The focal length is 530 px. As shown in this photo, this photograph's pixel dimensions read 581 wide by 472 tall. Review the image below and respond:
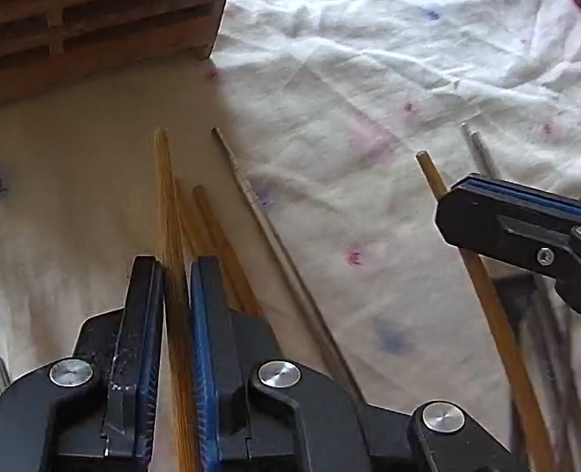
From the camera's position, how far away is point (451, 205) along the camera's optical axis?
16.6cm

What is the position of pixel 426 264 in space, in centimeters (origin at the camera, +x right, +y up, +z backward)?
(5.8, -1.3, -22.1)

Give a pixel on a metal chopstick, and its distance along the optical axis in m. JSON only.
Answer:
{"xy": [273, 236], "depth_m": 0.201}

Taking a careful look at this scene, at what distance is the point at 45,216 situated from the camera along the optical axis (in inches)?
6.93

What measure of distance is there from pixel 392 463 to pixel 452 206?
0.11 m

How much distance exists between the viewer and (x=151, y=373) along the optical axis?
0.09 meters

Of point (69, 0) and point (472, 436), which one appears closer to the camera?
point (472, 436)

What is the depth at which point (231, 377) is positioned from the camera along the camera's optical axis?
0.09m

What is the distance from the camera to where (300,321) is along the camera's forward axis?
0.19 meters

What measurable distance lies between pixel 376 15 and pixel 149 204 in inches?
6.67

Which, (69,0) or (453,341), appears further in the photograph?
(453,341)

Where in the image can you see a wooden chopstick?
(163, 176)

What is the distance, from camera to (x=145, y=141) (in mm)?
201

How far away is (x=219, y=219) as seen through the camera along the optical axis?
0.20 m

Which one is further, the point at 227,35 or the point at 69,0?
the point at 227,35

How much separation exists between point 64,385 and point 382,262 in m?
0.15

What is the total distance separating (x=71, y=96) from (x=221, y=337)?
0.484 ft

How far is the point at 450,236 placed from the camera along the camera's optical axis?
0.554 feet

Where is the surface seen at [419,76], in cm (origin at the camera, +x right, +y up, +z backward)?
(6.9, 7.9, -26.3)
